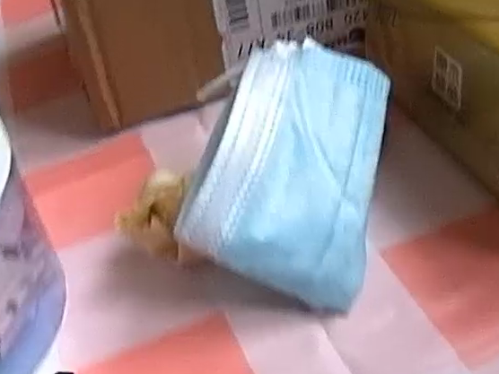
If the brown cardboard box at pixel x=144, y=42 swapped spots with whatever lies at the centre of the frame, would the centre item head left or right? left
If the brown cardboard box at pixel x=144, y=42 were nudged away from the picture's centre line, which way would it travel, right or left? left
